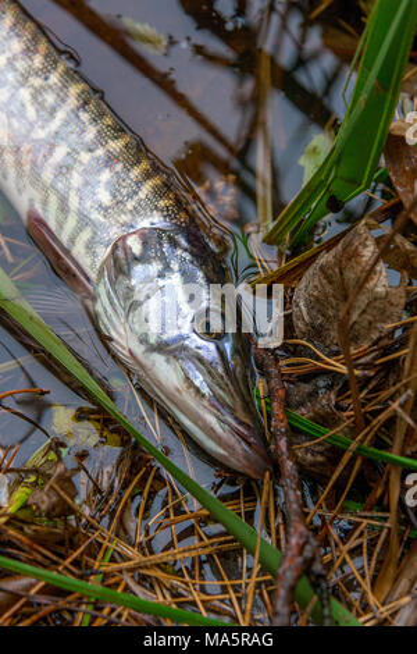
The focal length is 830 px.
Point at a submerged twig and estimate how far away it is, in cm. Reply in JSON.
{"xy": [293, 501], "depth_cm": 35.2}
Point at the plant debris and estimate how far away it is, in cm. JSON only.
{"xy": [337, 291], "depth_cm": 40.1}
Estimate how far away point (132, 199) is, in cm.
44.1
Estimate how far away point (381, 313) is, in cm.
38.4
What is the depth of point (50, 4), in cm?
53.0
